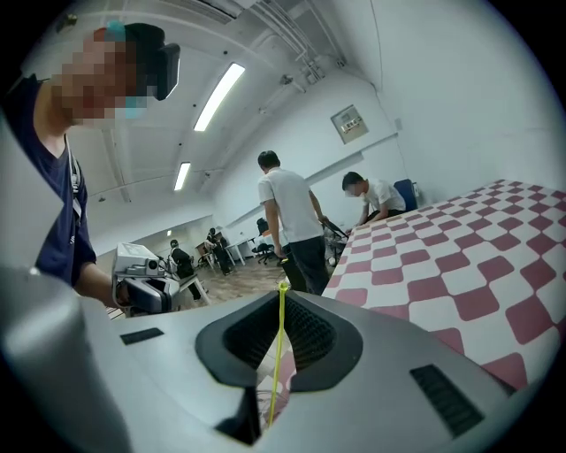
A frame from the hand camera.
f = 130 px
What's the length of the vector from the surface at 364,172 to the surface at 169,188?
As the crow flies, the surface at 364,172 to the surface at 169,188 is 548.3 cm.
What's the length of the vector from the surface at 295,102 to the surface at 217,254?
As the crow flies, the surface at 295,102 to the surface at 217,254 is 432.9 cm.
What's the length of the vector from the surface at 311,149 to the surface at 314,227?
As the crow flies, the surface at 311,149 to the surface at 314,227 is 204.6 cm.
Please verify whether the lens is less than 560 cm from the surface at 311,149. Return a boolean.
true
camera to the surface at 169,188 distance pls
The surface at 169,188 has a depth from the camera of 359.9 cm.
